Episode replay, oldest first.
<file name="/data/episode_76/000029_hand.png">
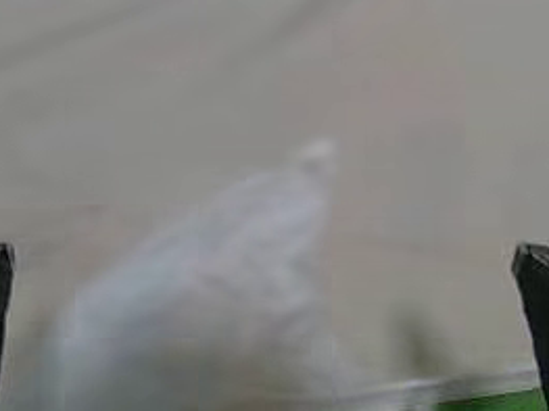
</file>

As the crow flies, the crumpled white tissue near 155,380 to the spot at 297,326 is 3.1 centimetres.
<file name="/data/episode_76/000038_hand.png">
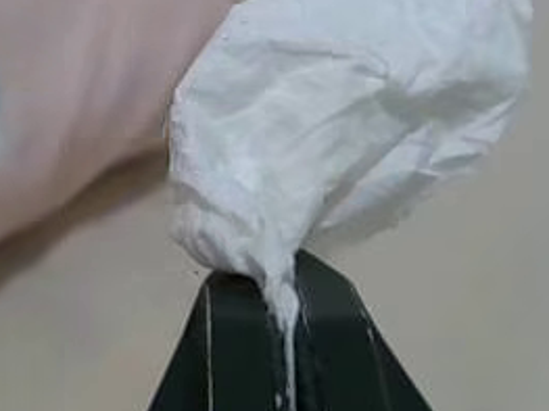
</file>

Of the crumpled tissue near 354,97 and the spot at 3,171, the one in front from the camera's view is the crumpled tissue near 354,97.
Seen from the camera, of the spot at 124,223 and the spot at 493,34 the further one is the spot at 124,223.
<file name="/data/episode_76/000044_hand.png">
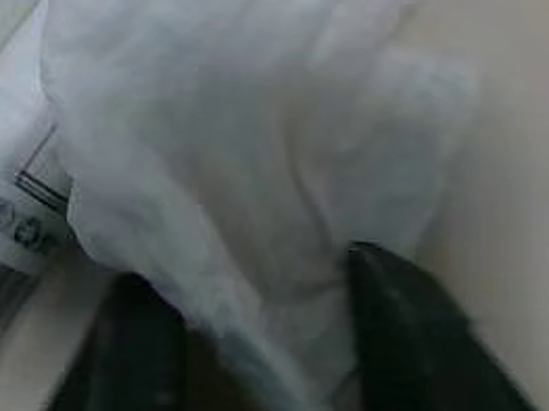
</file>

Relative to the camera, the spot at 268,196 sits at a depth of 9.6 centimetres.
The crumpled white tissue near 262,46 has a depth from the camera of 9.7 centimetres.
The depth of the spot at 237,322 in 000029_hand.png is 17.9 centimetres.
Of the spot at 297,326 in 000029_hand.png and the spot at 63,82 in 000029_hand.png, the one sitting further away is the spot at 63,82 in 000029_hand.png.
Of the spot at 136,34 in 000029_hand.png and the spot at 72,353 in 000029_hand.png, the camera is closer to the spot at 72,353 in 000029_hand.png.
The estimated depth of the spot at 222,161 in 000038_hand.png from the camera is 10.5 centimetres.
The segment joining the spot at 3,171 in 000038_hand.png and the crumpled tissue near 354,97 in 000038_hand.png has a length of 22.1 centimetres.
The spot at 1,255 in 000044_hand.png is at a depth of 9.8 centimetres.
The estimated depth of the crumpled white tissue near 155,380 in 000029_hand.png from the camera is 17.4 centimetres.
